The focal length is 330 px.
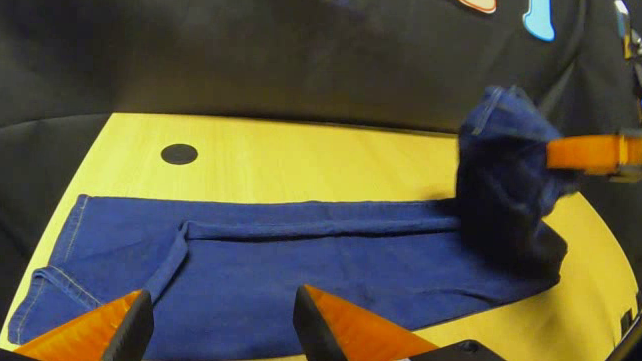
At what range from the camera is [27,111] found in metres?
0.372

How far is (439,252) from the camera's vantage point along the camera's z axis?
37.2cm

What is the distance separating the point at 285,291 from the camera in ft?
0.929

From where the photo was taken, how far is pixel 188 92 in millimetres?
480

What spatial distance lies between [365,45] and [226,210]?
0.379 m

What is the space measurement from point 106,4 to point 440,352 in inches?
21.67

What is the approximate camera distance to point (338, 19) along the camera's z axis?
1.484 feet

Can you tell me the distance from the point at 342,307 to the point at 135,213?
28.0cm

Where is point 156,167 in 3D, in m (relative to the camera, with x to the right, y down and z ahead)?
(-0.218, -0.019, 0.385)

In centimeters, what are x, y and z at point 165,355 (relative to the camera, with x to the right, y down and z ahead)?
(-10.9, 16.2, 19.8)

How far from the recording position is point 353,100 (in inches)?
22.53

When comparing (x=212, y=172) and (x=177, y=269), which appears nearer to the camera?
(x=177, y=269)

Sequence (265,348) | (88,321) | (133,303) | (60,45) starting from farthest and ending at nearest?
(60,45)
(265,348)
(133,303)
(88,321)

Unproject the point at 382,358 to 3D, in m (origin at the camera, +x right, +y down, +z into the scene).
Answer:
(0.026, 0.066, 0.091)

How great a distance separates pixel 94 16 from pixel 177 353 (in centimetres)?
51.3

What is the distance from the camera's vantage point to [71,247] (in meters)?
0.242

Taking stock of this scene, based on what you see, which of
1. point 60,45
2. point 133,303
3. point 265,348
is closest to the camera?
point 133,303

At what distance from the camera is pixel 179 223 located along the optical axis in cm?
31.3

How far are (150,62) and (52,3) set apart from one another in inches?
8.17

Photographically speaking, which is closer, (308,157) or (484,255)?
(484,255)

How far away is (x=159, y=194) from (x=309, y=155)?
241 millimetres

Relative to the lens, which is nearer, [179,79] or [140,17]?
[140,17]

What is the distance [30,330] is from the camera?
0.151 meters
